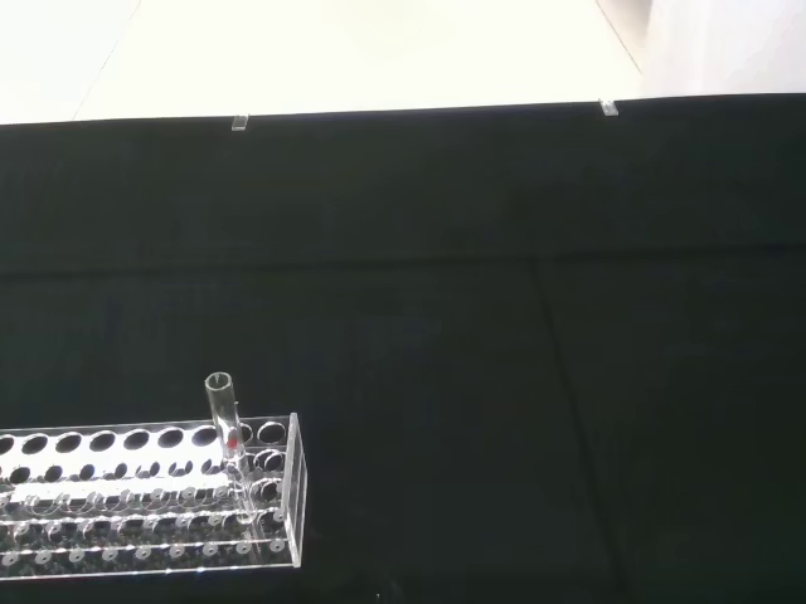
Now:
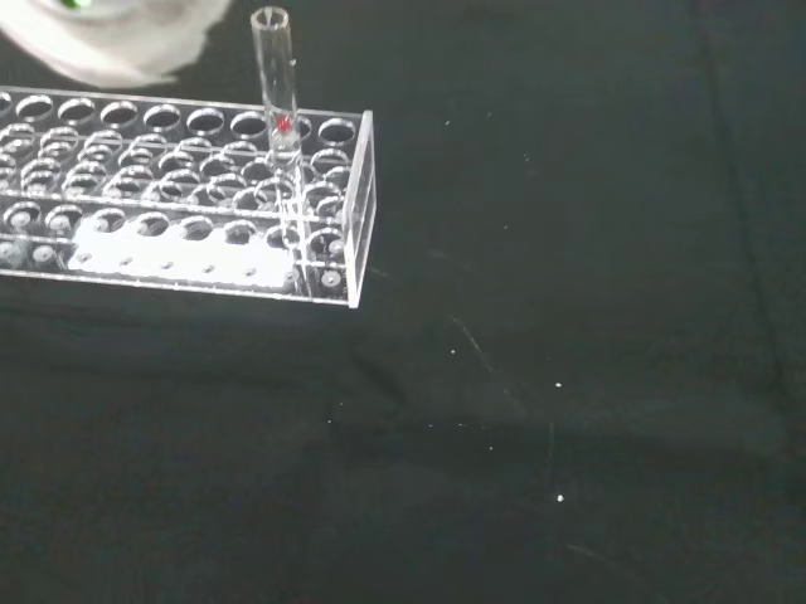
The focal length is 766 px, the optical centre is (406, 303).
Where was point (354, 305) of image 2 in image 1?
[297, 564]
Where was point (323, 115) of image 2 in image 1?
[259, 419]
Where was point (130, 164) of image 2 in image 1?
[112, 480]
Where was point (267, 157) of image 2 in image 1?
[220, 462]
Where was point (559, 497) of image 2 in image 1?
out of view
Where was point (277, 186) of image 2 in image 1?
[229, 485]
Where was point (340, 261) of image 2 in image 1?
[283, 535]
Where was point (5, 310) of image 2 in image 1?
out of view
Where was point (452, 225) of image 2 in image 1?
[369, 482]
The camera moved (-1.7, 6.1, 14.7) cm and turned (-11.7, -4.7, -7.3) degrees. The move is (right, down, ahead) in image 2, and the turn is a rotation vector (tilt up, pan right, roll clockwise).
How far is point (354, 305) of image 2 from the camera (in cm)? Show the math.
Match in image 1: (297, 564)
Lens distortion: small
Without the rotation = (297, 564) rotated by (11.7, 4.7, 7.3) degrees = (343, 386)
Disparity in y = 386 - 305 = 81 px
Pixels from centre = 386 - 303 = 83 px
Depth = (focal length × move down - pixels from centre × move ahead) / disparity = (766 × 6.1 - 83 × 14.7) / 81 = (4672.6 - 1220.1) / 81 = 3452.5 / 81 = 42.6 cm
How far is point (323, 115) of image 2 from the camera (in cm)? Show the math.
Match in image 1: (259, 419)
Lens distortion: small
Without the rotation = (259, 419) rotated by (11.7, 4.7, 7.3) degrees = (321, 246)
Disparity in y = 246 - 115 = 131 px
Pixels from centre = 246 - 303 = -57 px
Depth = (focal length × move down - pixels from centre × move ahead) / disparity = (766 × 6.1 - (-57) × 14.7) / 131 = (4672.6 - (-837.9)) / 131 = 5510.5 / 131 = 42.1 cm
